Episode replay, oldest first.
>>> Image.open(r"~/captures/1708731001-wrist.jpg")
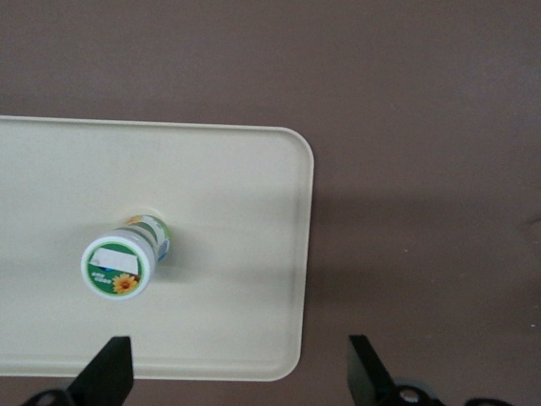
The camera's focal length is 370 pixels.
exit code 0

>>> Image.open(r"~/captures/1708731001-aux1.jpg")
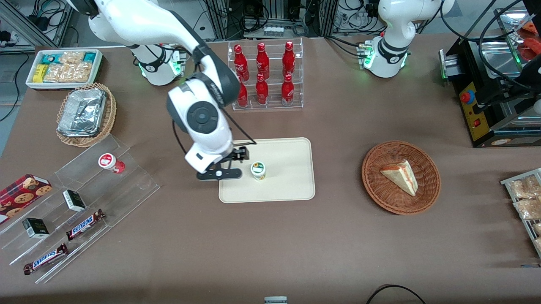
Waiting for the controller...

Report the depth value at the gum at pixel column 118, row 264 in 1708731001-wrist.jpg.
0.279 metres
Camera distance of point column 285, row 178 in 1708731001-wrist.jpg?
0.359 metres
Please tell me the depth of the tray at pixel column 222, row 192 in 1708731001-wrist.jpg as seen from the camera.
0.359 metres
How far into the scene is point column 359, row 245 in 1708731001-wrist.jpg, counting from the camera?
0.379 metres
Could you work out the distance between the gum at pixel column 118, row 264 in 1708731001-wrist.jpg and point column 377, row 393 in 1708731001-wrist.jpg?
0.230 metres
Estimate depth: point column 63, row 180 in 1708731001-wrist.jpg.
0.349 metres
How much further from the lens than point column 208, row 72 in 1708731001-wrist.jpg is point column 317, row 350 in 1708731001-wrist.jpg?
0.060 metres
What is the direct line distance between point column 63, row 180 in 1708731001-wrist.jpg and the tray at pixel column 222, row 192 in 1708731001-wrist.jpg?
0.153 metres
